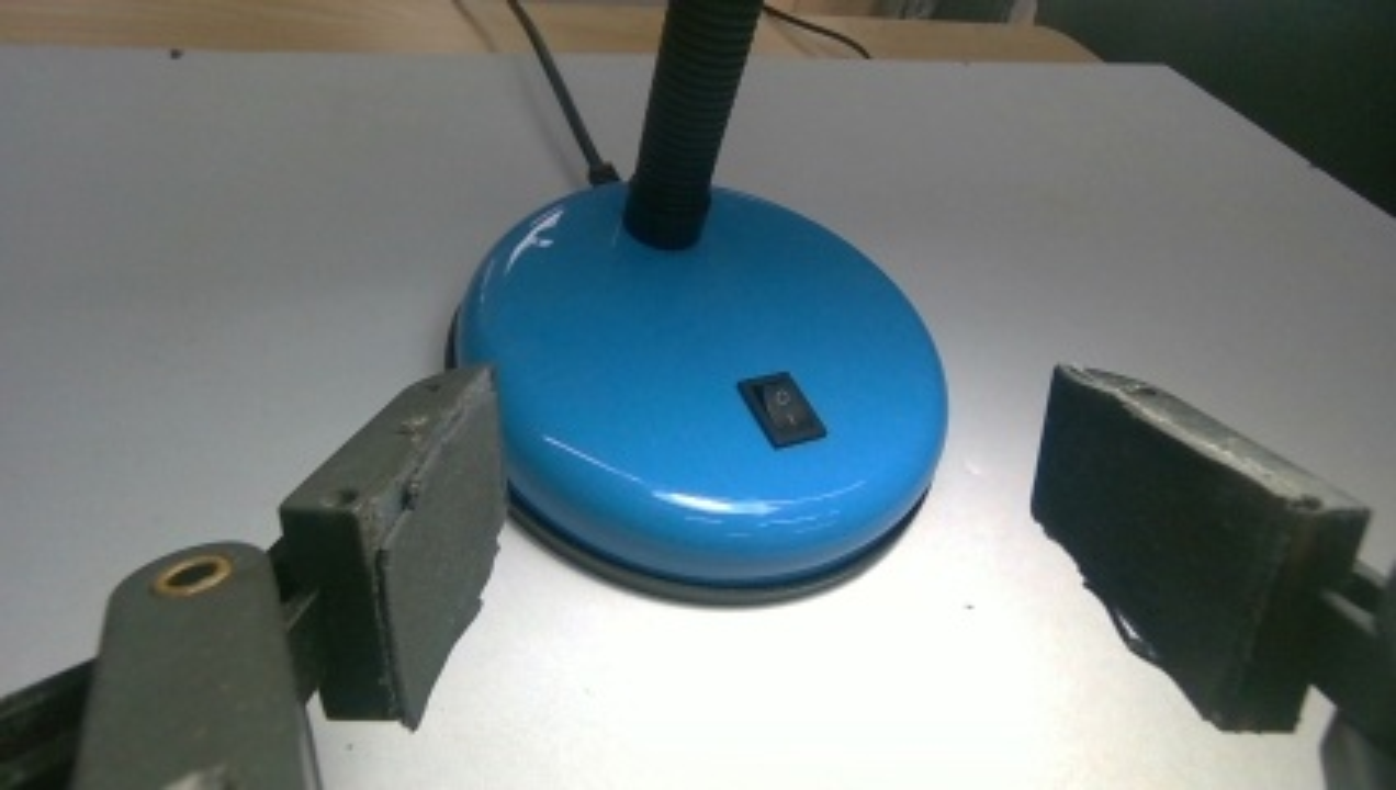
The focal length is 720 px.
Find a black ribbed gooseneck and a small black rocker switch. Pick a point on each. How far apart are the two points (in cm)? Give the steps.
Black ribbed gooseneck: at (693, 116), depth ≈ 18.3 cm
Small black rocker switch: at (781, 406), depth ≈ 17.6 cm
Difference across the image ≈ 7.7 cm
Depth difference = 18.3 - 17.6 = 0.7 cm
Straight-line distance = sqrt(difference across the image^2 + depth difference^2) = sqrt(7.7^2 + 0.7^2) = 7.7 cm
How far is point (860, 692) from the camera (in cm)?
15.9
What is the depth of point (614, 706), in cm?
14.6
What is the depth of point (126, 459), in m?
0.158
